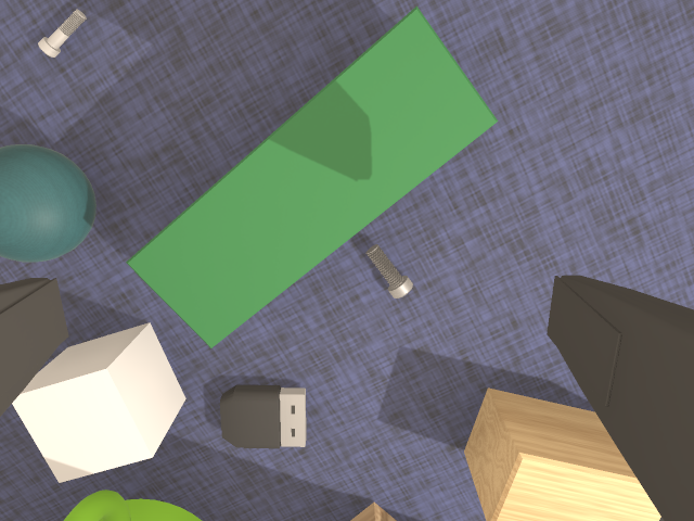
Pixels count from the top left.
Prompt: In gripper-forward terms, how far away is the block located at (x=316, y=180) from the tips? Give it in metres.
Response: Approx. 0.043 metres.

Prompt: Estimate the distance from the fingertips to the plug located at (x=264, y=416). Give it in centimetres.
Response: Approx. 11.1 centimetres.

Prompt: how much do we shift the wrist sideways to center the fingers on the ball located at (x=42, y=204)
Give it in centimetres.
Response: Left by 8.6 centimetres.

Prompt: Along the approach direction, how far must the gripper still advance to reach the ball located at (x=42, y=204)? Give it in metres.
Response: Approx. 0.049 metres.

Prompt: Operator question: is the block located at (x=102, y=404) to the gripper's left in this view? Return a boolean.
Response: True

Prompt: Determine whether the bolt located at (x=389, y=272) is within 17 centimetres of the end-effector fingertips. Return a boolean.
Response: True

